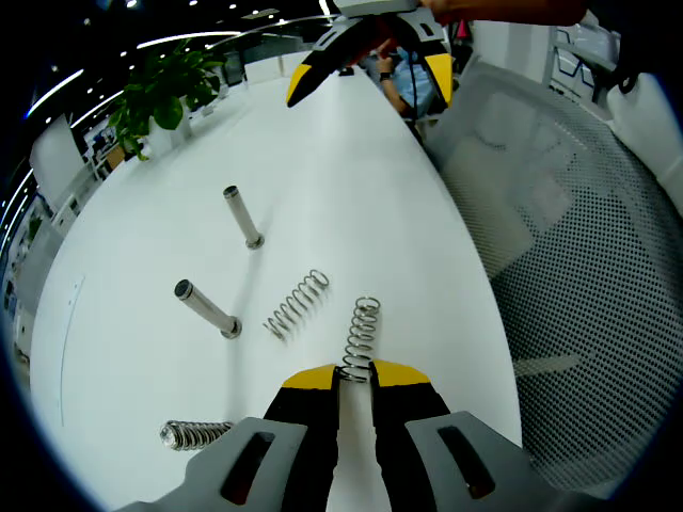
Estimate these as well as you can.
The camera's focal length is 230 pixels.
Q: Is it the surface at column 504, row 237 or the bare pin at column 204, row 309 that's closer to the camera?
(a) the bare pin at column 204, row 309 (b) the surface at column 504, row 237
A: a
